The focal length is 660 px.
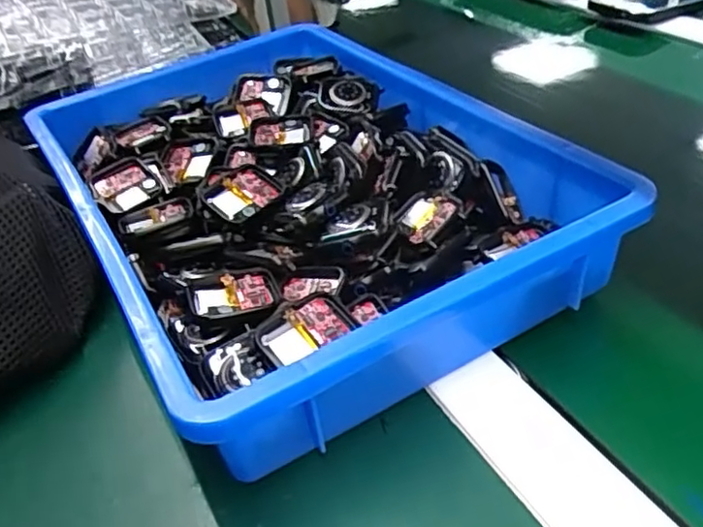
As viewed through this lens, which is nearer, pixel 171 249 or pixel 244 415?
pixel 244 415

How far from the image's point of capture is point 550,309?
34.5 centimetres

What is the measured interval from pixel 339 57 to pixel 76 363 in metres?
0.320

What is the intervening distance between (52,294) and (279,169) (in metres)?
0.155

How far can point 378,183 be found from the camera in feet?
1.274

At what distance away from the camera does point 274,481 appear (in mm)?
291

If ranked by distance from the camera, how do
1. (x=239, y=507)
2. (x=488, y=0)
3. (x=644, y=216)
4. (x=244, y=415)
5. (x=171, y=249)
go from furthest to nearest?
1. (x=488, y=0)
2. (x=171, y=249)
3. (x=644, y=216)
4. (x=239, y=507)
5. (x=244, y=415)

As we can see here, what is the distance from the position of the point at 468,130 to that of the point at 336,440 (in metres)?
0.225

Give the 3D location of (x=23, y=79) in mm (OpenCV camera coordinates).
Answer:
(-268, -150, 542)

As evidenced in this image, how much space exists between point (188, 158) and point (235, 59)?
0.154 meters

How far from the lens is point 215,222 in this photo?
39.0 cm

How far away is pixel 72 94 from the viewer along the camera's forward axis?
1.707ft

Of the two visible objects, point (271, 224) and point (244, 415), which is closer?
point (244, 415)

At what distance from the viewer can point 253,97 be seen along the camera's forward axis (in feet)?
1.666

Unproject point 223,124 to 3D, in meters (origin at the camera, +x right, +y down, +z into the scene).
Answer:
(-0.094, -0.102, 0.485)

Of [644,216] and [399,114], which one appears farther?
[399,114]

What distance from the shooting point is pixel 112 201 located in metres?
0.412

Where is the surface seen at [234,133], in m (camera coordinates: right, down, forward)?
(-0.084, -0.094, 0.477)

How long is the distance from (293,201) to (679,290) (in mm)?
752

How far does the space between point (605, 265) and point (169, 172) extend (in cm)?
28.2

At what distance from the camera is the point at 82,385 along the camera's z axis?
1.170 feet

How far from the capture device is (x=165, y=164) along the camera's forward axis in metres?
0.450

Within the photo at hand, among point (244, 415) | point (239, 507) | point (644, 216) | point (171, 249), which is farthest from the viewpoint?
point (171, 249)
